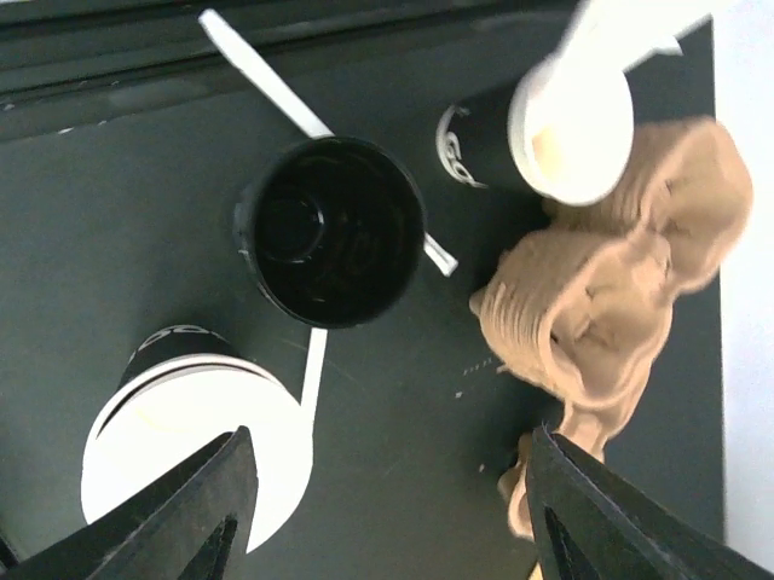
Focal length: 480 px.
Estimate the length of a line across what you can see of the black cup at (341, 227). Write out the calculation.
Physical size ≈ 8.7 cm
Opposite edges: (264, 294), (406, 171)
Size in pixels = sqrt((406 - 264)^2 + (294 - 171)^2) = 188 px
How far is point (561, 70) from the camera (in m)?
0.23
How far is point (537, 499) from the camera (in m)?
0.09
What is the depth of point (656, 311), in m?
0.33
